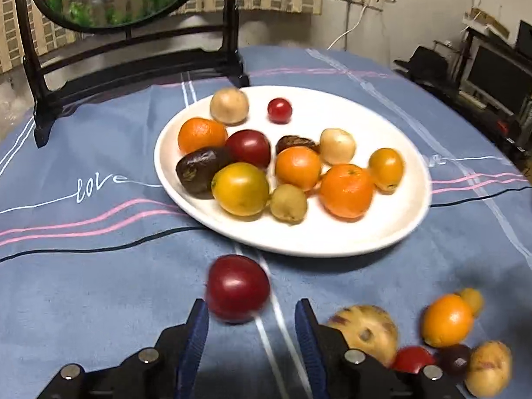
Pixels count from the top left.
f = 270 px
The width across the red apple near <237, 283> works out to 35 mm.
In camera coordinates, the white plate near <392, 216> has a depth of 203 mm.
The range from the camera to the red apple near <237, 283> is 137 mm.
